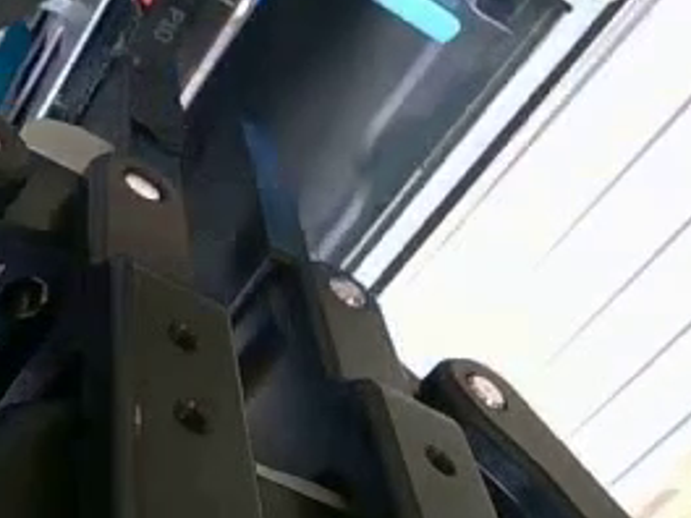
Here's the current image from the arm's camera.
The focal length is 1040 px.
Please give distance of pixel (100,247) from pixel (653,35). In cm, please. 32.0
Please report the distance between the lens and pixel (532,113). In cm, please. 19.5
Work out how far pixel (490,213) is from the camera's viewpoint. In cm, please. 41.9
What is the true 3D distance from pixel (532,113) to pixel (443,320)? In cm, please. 25.9
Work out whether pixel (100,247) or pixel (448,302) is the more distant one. pixel (448,302)
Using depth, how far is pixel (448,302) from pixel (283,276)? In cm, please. 31.7
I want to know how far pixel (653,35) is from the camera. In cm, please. 38.4
